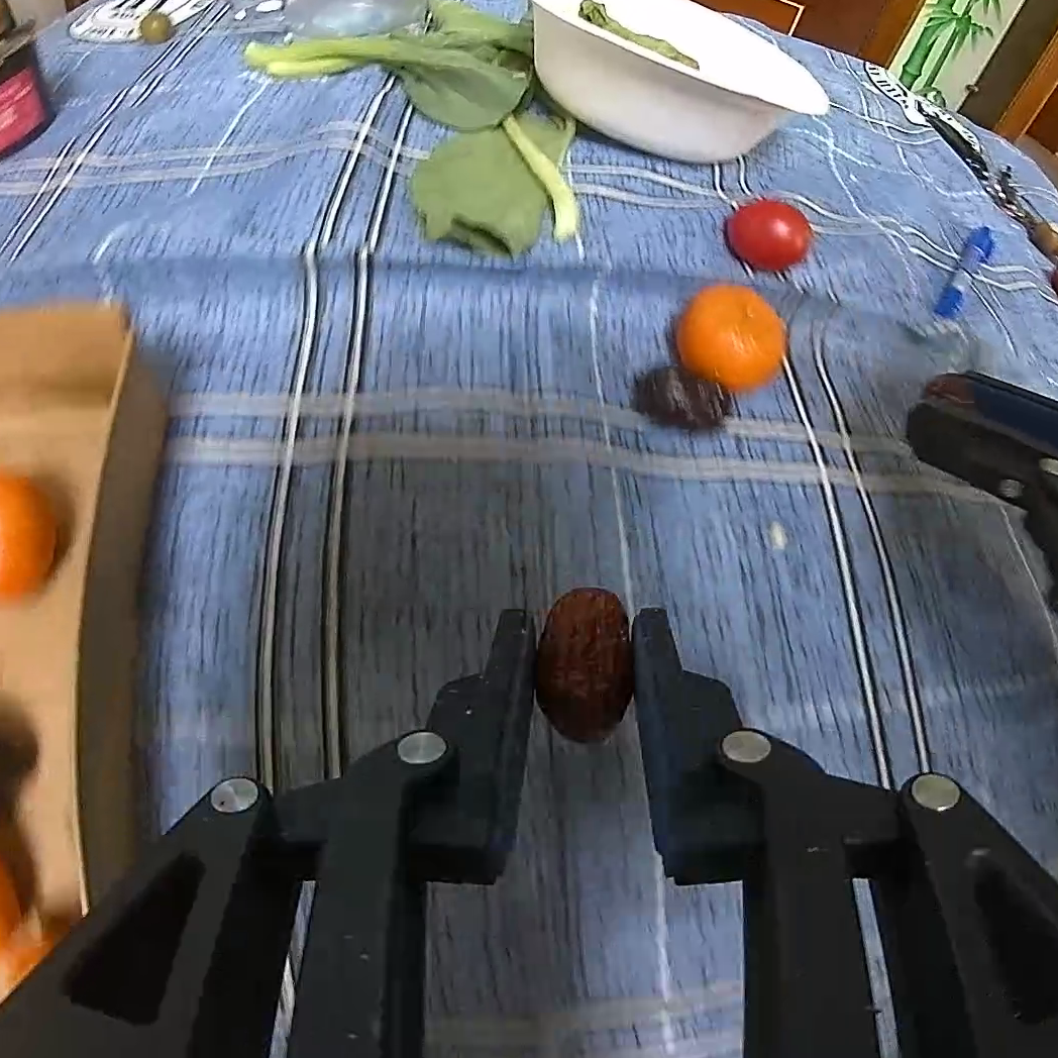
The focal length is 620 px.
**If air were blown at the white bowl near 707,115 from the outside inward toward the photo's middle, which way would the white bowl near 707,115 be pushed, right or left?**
left

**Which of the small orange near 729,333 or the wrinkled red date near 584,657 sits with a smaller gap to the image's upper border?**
the small orange

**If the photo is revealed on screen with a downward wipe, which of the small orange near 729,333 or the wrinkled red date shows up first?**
the small orange

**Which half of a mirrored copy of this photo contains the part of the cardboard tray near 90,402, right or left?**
right

